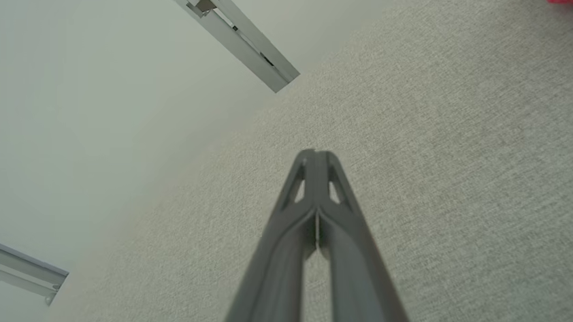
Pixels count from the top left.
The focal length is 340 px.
Tell me if the spot at pixel (193, 211) is beyond 51 cm from the camera. Yes or no?
Answer:
no
I'd like the distance from the camera to the spot at pixel (539, 315). (Unit: centimeters) Leave out the unit.
Answer:
12.8
please estimate depth for the spot at pixel (268, 79)
(Unit: centimeters) Leave out the unit.
Answer:
73.2
How far does the spot at pixel (46, 174) lie from the point of view of this shot (centimeters)? Leave out the unit.
Answer:
85.1
Which is nearer to the camera, would you say: the spot at pixel (36, 288) or the spot at pixel (563, 0)?
Answer:
spot at pixel (563, 0)
Can you tell how far the spot at pixel (323, 313) is from the camera (centimeters)? Leave out the unit.
Answer:
19.6
